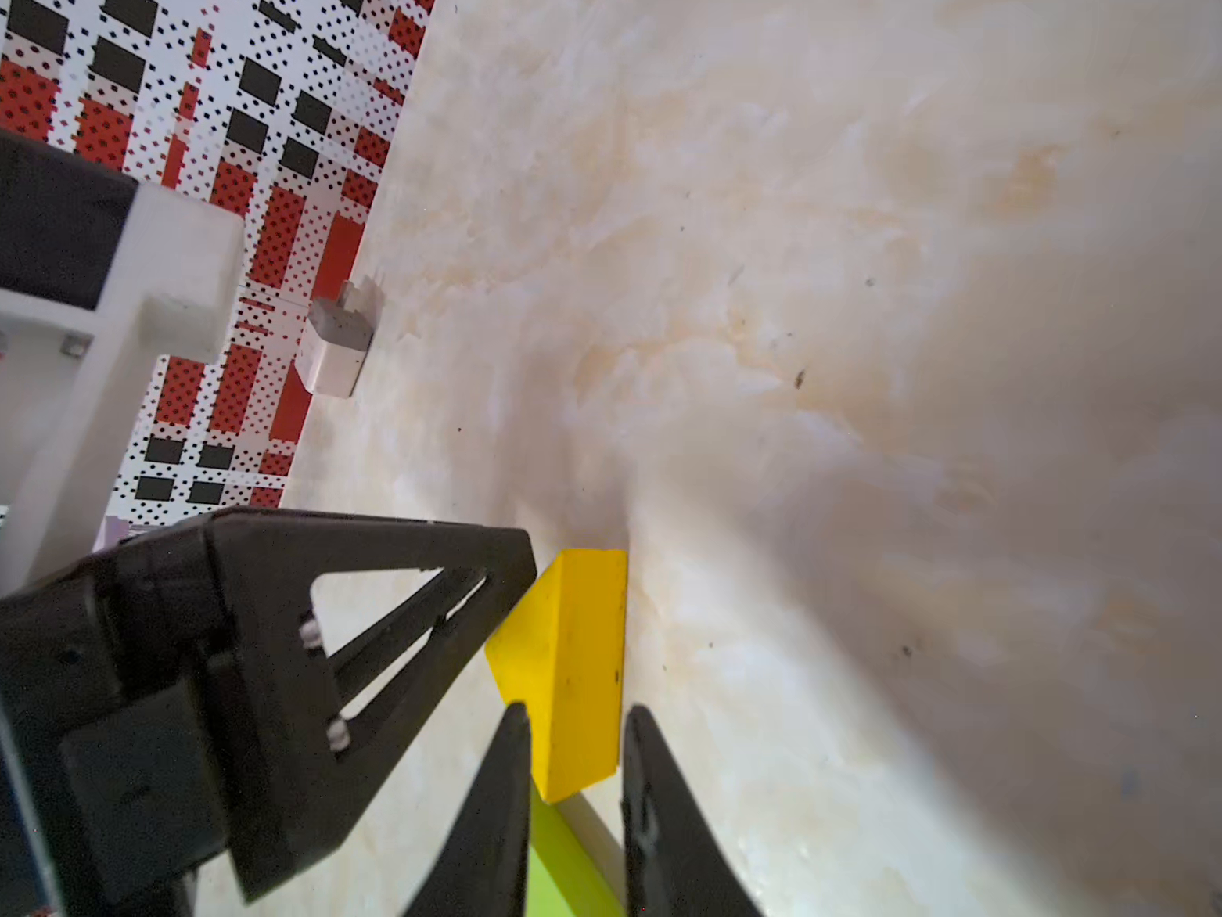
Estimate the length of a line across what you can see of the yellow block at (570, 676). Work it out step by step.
Physical span ≈ 3.7 cm
Endpoints: (493, 673), (621, 678)
Span in pixels = √((621 - 493)² + (678 - 673)²) = 128 px
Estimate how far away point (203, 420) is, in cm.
40.7
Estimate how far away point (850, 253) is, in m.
0.127
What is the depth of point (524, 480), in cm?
19.8
